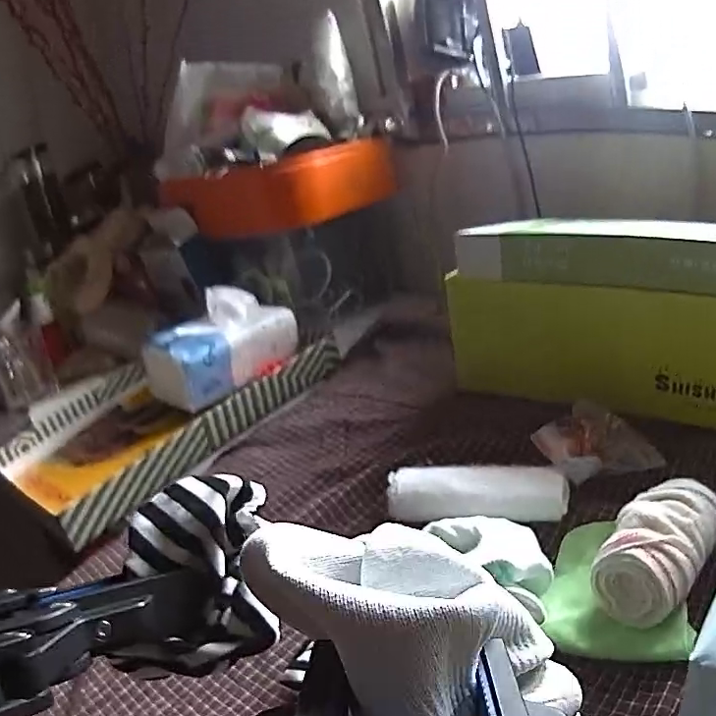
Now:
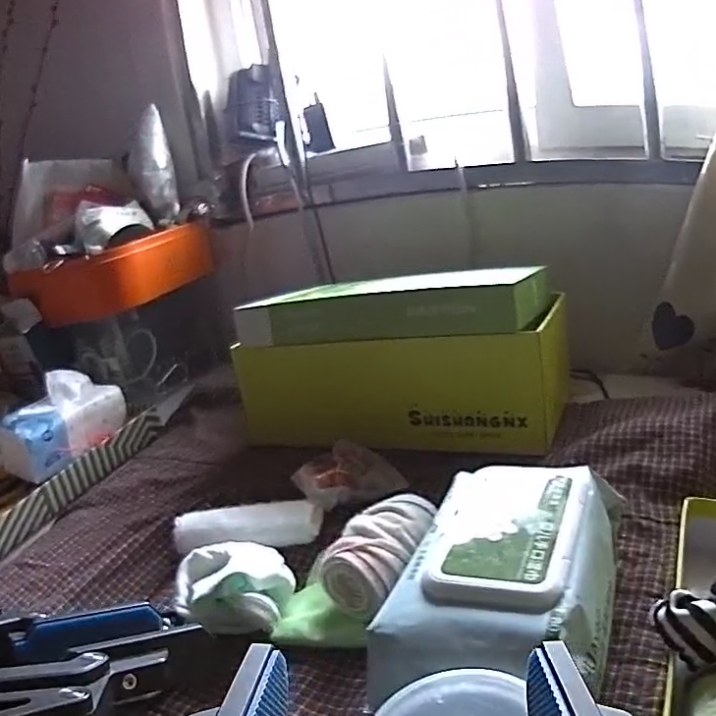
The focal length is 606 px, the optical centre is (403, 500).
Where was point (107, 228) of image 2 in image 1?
[281, 136]
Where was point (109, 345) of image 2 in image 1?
[275, 264]
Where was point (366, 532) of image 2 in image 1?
[656, 525]
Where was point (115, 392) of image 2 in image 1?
[287, 315]
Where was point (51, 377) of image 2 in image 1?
[212, 295]
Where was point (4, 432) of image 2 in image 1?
[155, 353]
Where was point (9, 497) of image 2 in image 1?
[158, 426]
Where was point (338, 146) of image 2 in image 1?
[546, 72]
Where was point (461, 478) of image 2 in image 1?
out of view
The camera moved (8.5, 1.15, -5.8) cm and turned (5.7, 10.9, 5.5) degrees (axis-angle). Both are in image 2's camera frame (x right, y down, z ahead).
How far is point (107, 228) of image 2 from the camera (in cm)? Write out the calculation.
In image 1: (281, 136)
Lens distortion: too large to triangulate
Estimated depth ≈ 61.6 cm
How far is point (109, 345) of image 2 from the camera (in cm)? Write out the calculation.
In image 1: (275, 264)
Lens distortion: too large to triangulate
Estimated depth ≈ 69.4 cm
